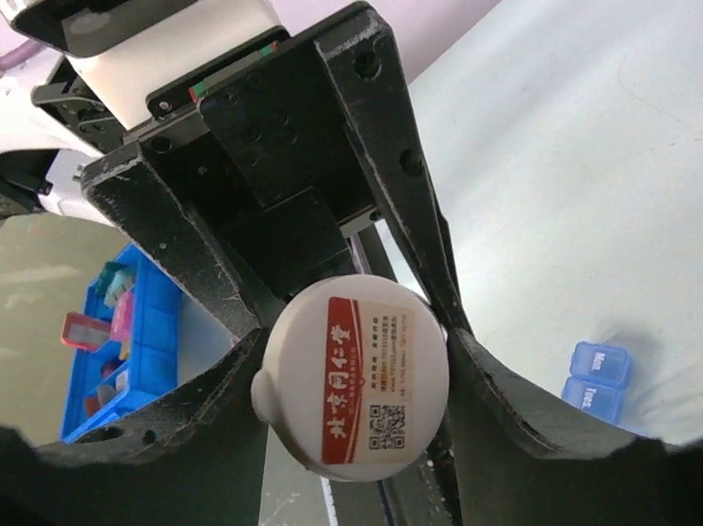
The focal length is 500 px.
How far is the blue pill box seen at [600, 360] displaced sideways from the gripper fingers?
Right by 18 centimetres.
